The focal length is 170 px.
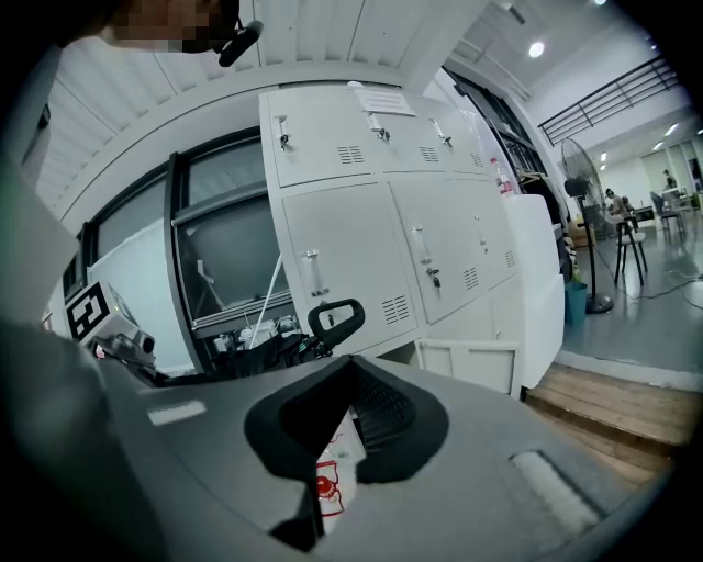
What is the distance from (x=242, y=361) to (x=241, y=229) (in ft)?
4.09

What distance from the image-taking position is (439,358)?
37.9cm

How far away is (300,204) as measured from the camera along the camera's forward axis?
1.218 ft

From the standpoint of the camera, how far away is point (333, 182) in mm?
390

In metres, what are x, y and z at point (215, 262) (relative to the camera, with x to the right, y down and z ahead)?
(-1.047, -0.114, 1.073)

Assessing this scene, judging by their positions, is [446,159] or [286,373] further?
[446,159]

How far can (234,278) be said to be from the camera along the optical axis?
1126 millimetres

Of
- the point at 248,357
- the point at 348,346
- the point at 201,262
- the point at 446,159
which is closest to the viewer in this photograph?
the point at 248,357

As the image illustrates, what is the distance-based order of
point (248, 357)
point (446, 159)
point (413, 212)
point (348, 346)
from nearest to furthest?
1. point (248, 357)
2. point (348, 346)
3. point (413, 212)
4. point (446, 159)

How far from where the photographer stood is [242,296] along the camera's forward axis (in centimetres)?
116.2

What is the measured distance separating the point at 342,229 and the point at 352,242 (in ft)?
0.12

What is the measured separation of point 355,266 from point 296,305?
0.16 metres

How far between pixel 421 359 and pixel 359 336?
194 millimetres

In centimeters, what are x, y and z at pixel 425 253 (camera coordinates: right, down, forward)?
(20.0, -6.7, 43.0)

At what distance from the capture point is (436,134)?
48.0 cm

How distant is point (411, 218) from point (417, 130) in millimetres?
381

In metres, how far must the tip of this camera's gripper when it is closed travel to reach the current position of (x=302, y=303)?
0.28

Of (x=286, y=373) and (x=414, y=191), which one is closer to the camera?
(x=286, y=373)

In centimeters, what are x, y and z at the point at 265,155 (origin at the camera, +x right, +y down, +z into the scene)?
(-23.1, -32.6, 35.5)

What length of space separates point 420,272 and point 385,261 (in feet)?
0.34

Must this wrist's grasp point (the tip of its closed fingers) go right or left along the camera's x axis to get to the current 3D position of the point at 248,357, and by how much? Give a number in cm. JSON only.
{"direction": "left", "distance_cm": 10.1}

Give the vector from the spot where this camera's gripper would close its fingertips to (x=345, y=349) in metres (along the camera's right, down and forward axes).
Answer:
(-0.009, 0.119, 0.272)

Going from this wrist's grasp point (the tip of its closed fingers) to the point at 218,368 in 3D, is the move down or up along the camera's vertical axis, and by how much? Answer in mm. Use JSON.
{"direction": "down", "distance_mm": 40}

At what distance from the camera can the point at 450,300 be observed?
0.44 m

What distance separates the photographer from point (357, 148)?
0.41m

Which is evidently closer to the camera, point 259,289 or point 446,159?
point 446,159

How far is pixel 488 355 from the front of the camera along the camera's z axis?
0.29 meters
